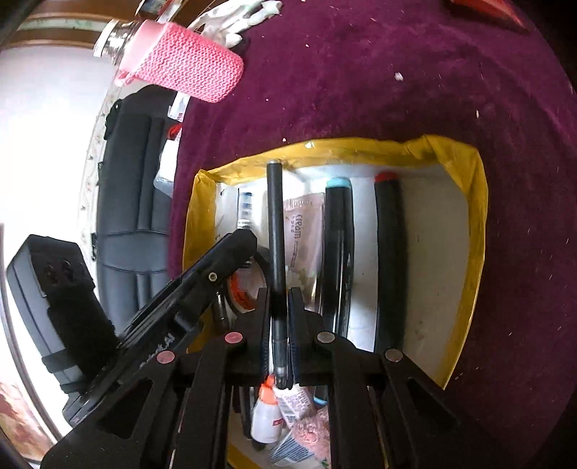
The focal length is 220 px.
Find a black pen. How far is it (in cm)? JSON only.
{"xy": [276, 231], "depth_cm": 12.0}
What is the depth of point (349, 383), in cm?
5.2
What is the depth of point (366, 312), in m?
0.111
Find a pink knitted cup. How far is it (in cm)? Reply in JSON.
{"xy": [188, 65], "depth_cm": 17.1}
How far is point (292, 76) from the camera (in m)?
0.164
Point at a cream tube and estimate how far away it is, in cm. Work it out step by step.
Location: (303, 231)
Opposite edges: (304, 195), (304, 296)
Apparent size = 296 - 195 = 101 px
Physical size ~ 6.4 cm
Depth = focal length * physical size / apparent size = 220 * 6.4 / 101 = 13.9 cm
